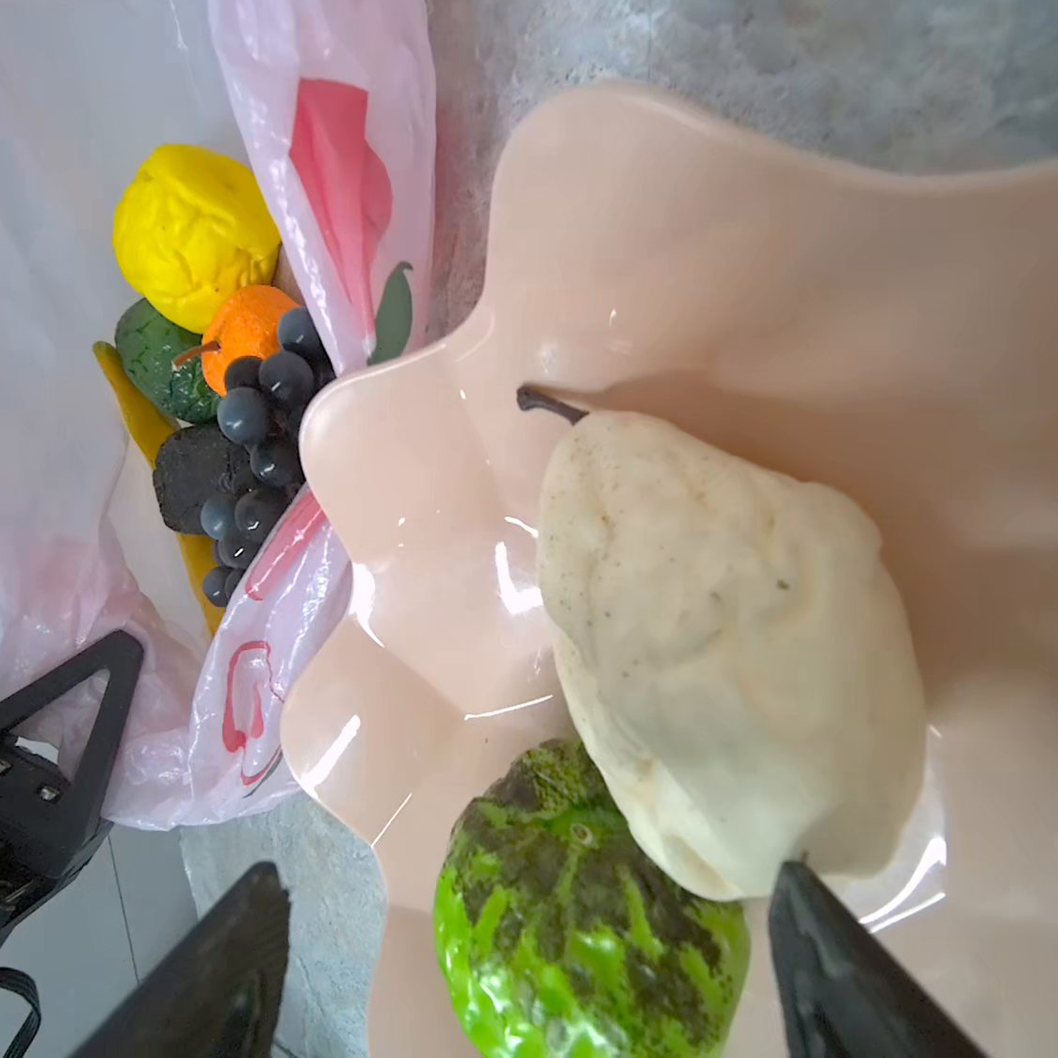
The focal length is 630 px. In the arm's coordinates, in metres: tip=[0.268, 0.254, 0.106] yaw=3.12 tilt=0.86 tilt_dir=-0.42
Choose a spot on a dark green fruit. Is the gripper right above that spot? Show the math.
Dark green fruit: pixel (591, 961)
Going straight down, the gripper lands at: (782, 708)
Gap right in the image ≈ -0.004 m
Gap up in the image ≈ -0.027 m
Image right, in the arm's axes = (cos(yaw), sin(yaw)) = (cos(3.12), sin(3.12)) = (-1.000, 0.022)
Image up, in the arm's axes = (-sin(yaw), cos(yaw)) = (-0.022, -1.000)
Move = gap right × image right + gap up × image up = -0.004 × (-1.000, 0.022) + (-0.027) × (-0.022, -1.000) = (0.005, 0.027) m
Goal = tip + move = (0.268, 0.254) + (0.005, 0.027) = (0.273, 0.281) m
Length of the move = √(0.005² + 0.027²) = 0.027 m
Lined up (within 0.02 m)? 0.027 ≥ 0.02, so no
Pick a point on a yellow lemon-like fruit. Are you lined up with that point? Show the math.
Yellow lemon-like fruit: pixel (195, 239)
Going straight down, the gripper lands at: (782, 708)
Gap right in the image ≈ -0.237 m
Gap up in the image ≈ 0.134 m
Image right, in the arm's axes = (cos(yaw), sin(yaw)) = (cos(3.12), sin(3.12)) = (-1.000, 0.022)
Image up, in the arm's axes = (-sin(yaw), cos(yaw)) = (-0.022, -1.000)
Move = gap right × image right + gap up × image up = -0.237 × (-1.000, 0.022) + 0.134 × (-0.022, -1.000) = (0.234, -0.139) m
Goal = tip + move = (0.268, 0.254) + (0.234, -0.139) = (0.502, 0.115) m
Length of the move = √(0.234² + (-0.139)²) = 0.272 m
Lined up (within 0.02 m)? 0.272 ≥ 0.02, so no
